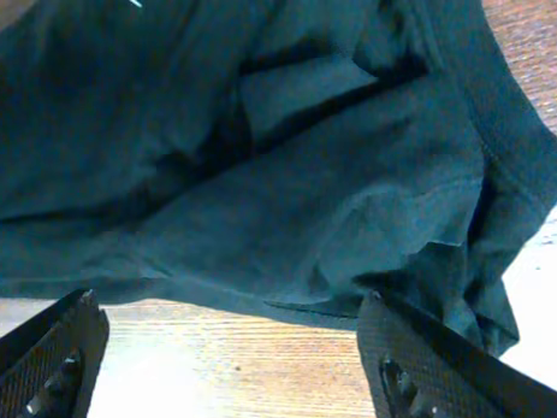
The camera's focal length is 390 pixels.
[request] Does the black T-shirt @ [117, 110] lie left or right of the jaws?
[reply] left
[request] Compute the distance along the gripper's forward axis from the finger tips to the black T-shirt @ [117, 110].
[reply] 12.4 centimetres
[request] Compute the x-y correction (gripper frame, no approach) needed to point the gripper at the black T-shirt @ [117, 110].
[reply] 5.6 centimetres to the left; 3.8 centimetres up
